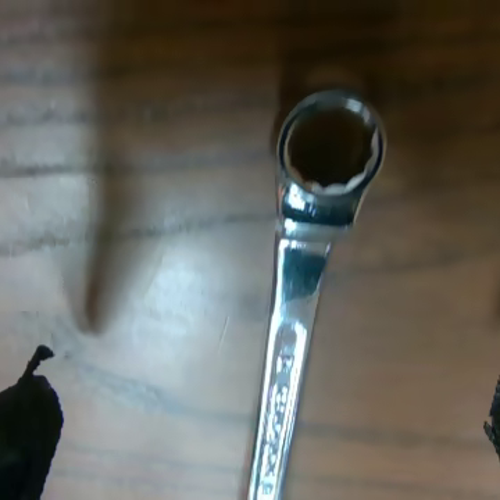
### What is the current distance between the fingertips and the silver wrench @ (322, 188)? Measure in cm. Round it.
About 5 cm.

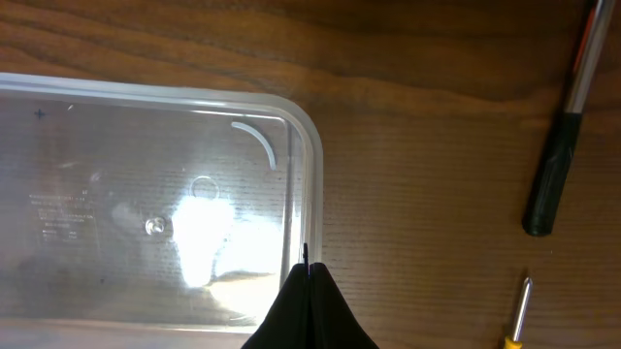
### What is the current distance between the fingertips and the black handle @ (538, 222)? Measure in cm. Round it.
About 19 cm.

